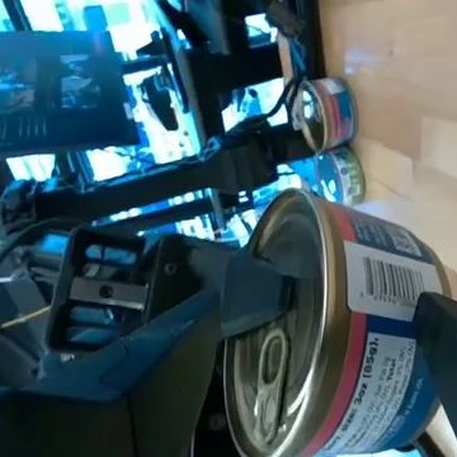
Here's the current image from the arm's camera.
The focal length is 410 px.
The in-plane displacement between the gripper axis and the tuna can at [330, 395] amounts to 0 centimetres to the right and 2 centimetres down.
